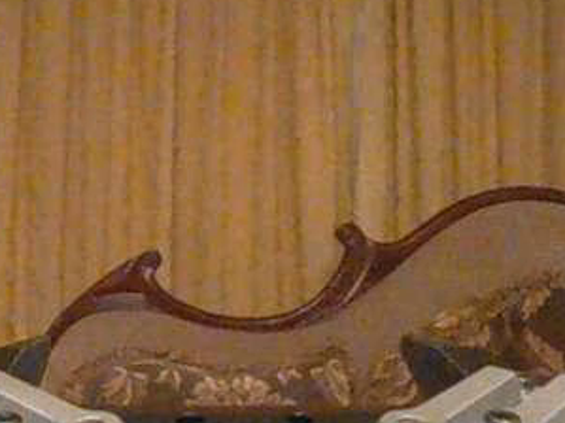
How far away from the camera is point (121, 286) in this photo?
2020 mm

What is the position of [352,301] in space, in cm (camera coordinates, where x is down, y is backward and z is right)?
(25.0, -213.9, 19.0)

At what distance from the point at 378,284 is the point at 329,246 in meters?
0.49

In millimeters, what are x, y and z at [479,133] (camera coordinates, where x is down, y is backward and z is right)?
(-282, -2743, 692)

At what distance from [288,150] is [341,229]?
1.864 ft

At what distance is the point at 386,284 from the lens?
2.14m

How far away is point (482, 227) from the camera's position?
7.079 ft

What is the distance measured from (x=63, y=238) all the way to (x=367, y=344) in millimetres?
1124

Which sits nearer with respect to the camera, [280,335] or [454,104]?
[280,335]

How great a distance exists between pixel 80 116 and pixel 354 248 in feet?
3.48

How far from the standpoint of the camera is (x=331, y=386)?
1874 mm

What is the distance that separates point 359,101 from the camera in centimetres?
265.1

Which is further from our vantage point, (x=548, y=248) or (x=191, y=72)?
(x=191, y=72)

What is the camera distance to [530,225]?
2.17 metres

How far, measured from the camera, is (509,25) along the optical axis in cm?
275.7

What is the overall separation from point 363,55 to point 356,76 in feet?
0.26

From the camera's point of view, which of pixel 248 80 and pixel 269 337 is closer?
pixel 269 337

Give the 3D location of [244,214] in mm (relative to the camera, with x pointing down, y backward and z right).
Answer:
(9, -2620, -137)

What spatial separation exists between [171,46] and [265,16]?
349 mm

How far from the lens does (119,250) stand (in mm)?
2540

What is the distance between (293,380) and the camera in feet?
6.10
